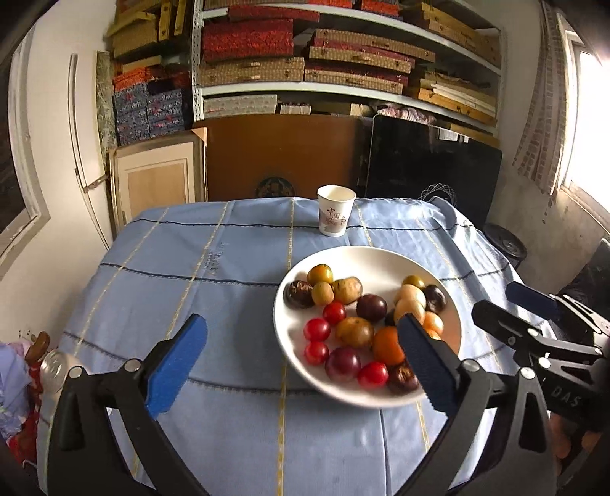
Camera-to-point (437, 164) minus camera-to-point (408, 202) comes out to 20 inches.
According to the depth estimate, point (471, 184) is 46 inches from the camera.
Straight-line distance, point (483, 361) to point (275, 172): 48 inches.
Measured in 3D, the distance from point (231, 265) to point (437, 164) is 50 inches.
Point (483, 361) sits 9 inches from the camera.
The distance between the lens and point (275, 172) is 48 inches.
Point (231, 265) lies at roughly 15 inches from the camera.
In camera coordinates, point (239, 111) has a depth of 42 inches.
